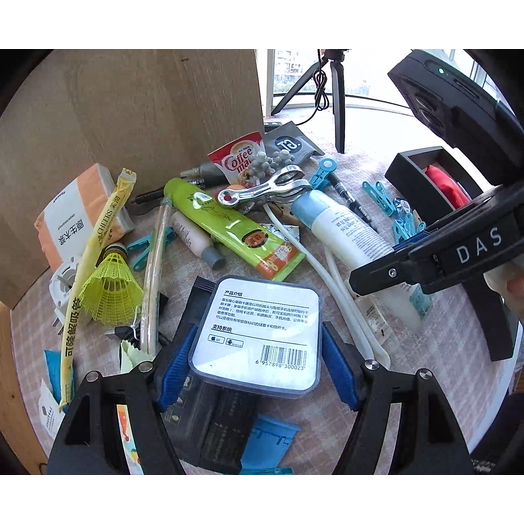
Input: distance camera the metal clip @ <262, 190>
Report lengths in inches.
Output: 6.3 inches
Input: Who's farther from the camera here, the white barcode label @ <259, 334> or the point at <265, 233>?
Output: the point at <265, 233>
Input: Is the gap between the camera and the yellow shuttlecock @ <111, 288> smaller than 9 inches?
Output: yep
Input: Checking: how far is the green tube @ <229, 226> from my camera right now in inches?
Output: 6.2 inches
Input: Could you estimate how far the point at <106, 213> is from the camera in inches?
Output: 4.6 inches
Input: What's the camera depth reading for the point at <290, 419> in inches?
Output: 4.9 inches
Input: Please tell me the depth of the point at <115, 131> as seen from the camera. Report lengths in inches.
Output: 5.2 inches
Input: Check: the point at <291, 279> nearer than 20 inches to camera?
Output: yep
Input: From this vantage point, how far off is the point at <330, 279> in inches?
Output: 6.3 inches
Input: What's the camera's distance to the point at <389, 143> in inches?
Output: 11.3 inches
